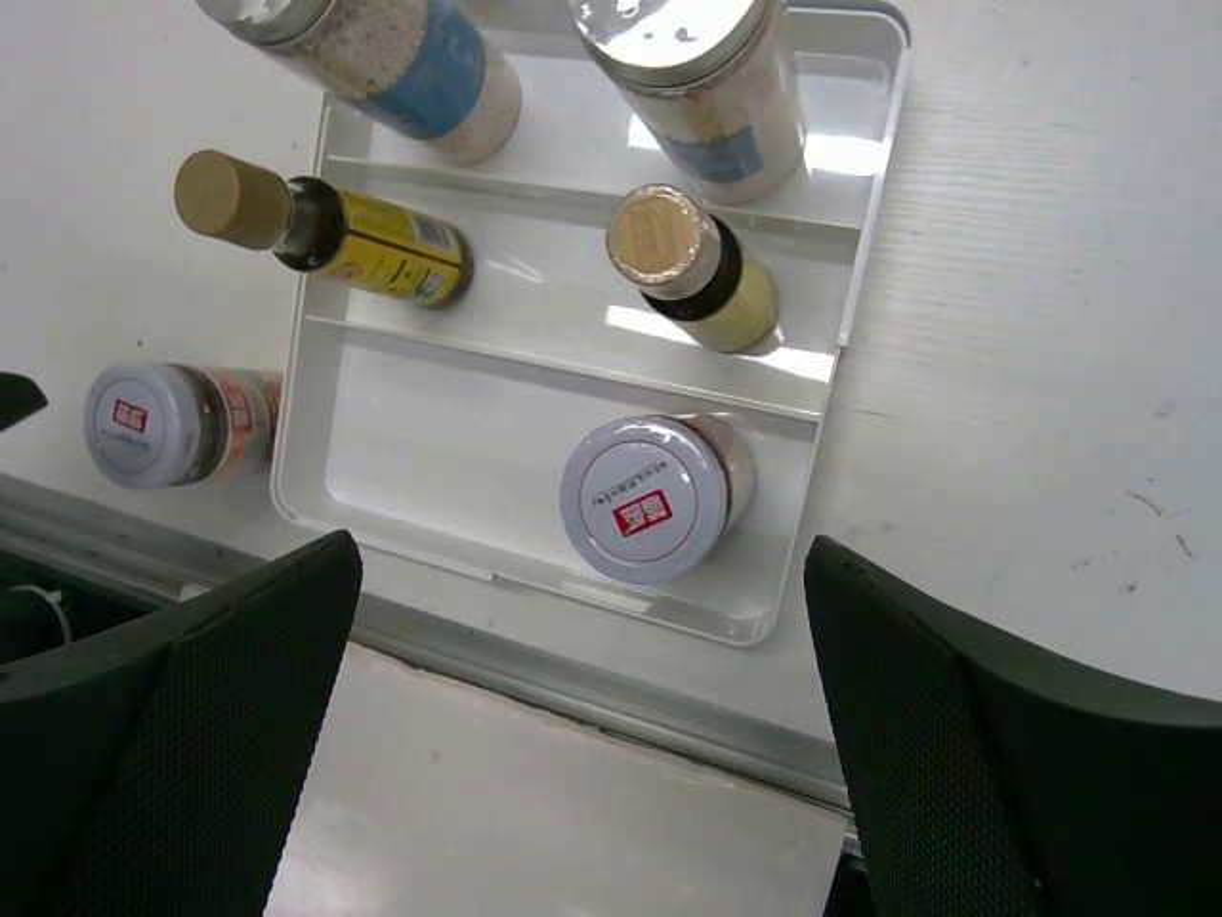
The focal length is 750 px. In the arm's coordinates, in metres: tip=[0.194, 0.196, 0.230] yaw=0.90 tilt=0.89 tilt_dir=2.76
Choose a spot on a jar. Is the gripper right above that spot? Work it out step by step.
Jar: at (655, 488)
Going straight down, the gripper lands at: (705, 502)
Gap right in the image: about -0.019 m
Gap up in the image: about 0.004 m
Image right, in the arm's axes = (cos(yaw), sin(yaw)) = (cos(0.90), sin(0.90)) = (0.622, 0.783)
Image up, in the arm's axes = (-sin(yaw), cos(yaw)) = (-0.783, 0.622)
Move = gap right * image right + gap up * image up = -0.019 * (0.622, 0.783) + 0.004 * (-0.783, 0.622) = (-0.015, -0.012) m
New position = tip + move = (0.194, 0.196) + (-0.015, -0.012) = (0.179, 0.184) m
Distance to move = sqrt((-0.015)^2 + (-0.012)^2) = 0.019 m
Lined up (within 0.02 m)? 0.019 < 0.02, so yes
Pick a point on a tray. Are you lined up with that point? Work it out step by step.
Tray: at (430, 425)
Going straight down, the gripper lands at: (705, 502)
Gap right in the image: about -0.170 m
Gap up in the image: about 0.027 m
Image right, in the arm's axes = (cos(yaw), sin(yaw)) = (cos(0.90), sin(0.90)) = (0.622, 0.783)
Image up, in the arm's axes = (-sin(yaw), cos(yaw)) = (-0.783, 0.622)
Move = gap right * image right + gap up * image up = -0.170 * (0.622, 0.783) + 0.027 * (-0.783, 0.622) = (-0.127, -0.116) m
New position = tip + move = (0.194, 0.196) + (-0.127, -0.116) = (0.067, 0.080) m
Distance to move = sqrt((-0.127)^2 + (-0.116)^2) = 0.172 m
Lined up (within 0.02 m)? 0.172 >= 0.02, so no
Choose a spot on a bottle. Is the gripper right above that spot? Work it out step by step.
Bottle: at (367, 243)
Going straight down, the gripper lands at: (705, 502)
Gap right in the image: about -0.142 m
Gap up in the image: about 0.100 m
Image right, in the arm's axes = (cos(yaw), sin(yaw)) = (cos(0.90), sin(0.90)) = (0.622, 0.783)
Image up, in the arm's axes = (-sin(yaw), cos(yaw)) = (-0.783, 0.622)
Move = gap right * image right + gap up * image up = -0.142 * (0.622, 0.783) + 0.100 * (-0.783, 0.622) = (-0.167, -0.049) m
New position = tip + move = (0.194, 0.196) + (-0.167, -0.049) = (0.027, 0.147) m
Distance to move = sqrt((-0.167)^2 + (-0.049)^2) = 0.174 m
Lined up (within 0.02 m)? 0.174 >= 0.02, so no
